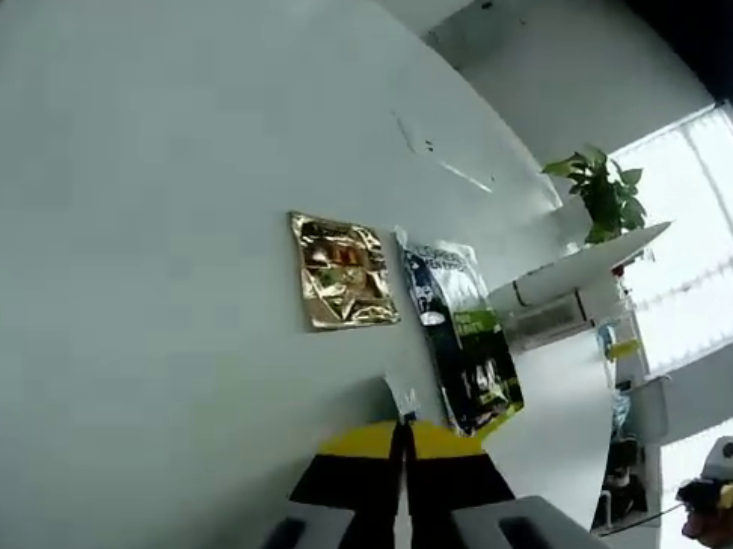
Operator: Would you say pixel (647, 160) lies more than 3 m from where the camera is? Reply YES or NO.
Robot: NO
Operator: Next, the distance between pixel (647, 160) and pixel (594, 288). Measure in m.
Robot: approx. 2.507 m
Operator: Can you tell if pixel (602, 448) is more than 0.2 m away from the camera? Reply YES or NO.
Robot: YES
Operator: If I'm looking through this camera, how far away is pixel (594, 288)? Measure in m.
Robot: approx. 0.210 m
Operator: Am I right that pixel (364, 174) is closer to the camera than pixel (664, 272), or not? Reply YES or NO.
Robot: YES
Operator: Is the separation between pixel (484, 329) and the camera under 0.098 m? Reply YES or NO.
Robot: NO
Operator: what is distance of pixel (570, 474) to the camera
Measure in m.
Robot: approx. 0.286 m
